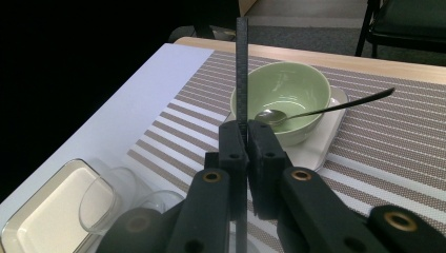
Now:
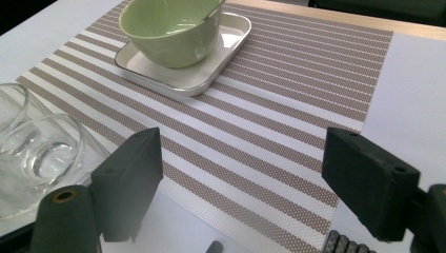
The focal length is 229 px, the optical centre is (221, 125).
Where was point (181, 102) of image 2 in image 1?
hidden
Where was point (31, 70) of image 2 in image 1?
[137, 142]
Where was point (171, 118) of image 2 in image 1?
hidden
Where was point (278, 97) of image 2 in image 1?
[398, 179]
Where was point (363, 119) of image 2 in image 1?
out of view
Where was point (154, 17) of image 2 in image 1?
[253, 96]
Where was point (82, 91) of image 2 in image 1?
[191, 167]
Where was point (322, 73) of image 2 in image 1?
[442, 149]
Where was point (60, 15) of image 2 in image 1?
[147, 83]
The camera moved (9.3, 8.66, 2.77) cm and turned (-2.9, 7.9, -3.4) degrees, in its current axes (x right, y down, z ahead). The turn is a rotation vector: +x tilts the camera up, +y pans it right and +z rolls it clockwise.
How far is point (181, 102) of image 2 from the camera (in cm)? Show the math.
Match in image 1: hidden, so can't triangulate
Estimated depth ≈ 26.5 cm
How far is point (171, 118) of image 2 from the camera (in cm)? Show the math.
Match in image 1: hidden, so can't triangulate
Estimated depth ≈ 25.4 cm
